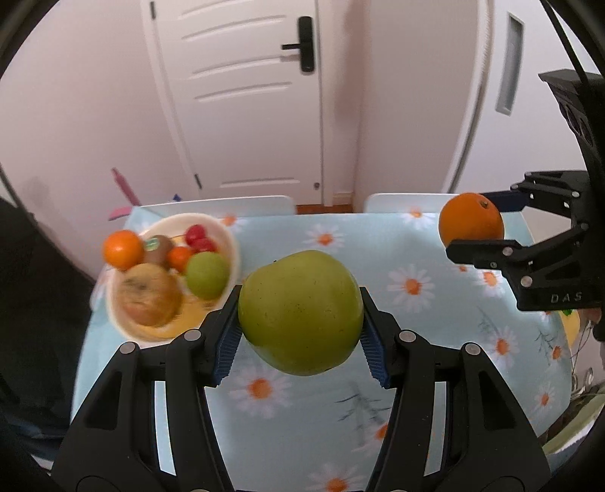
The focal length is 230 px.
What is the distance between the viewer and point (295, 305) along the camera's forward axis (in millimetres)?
73

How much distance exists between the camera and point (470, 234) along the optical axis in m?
0.132

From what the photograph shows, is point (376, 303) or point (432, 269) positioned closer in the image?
point (376, 303)

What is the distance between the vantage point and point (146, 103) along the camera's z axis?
0.796 meters

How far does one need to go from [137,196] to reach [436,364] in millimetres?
1111

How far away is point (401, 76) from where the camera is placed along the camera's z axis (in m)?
0.481

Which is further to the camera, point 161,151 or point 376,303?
point 161,151

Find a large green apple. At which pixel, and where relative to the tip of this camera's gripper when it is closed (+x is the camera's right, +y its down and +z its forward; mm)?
(301,312), offset (0, -9, -59)

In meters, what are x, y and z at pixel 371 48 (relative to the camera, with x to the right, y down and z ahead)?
(0.267, -0.696, 0.651)

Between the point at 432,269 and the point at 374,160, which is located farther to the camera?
the point at 374,160

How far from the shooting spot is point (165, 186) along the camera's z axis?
1057 millimetres

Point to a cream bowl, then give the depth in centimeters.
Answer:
(227, 235), 28.2 centimeters

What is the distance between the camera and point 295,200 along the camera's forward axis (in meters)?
1.445

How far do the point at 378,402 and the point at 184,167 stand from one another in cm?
141.0

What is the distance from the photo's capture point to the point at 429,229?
310 millimetres

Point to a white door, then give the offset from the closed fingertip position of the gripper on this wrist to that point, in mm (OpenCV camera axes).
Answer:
(246, 95), offset (-260, -680, 815)

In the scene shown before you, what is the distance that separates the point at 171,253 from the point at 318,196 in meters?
1.218

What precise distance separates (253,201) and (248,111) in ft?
2.947

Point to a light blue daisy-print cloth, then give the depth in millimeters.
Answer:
(416, 322), 222 millimeters

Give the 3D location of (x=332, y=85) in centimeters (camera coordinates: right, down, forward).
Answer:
(14.3, -66.8, 91.2)

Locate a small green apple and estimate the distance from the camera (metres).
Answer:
(207,274), 0.223 metres

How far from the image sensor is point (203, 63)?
2.634 ft
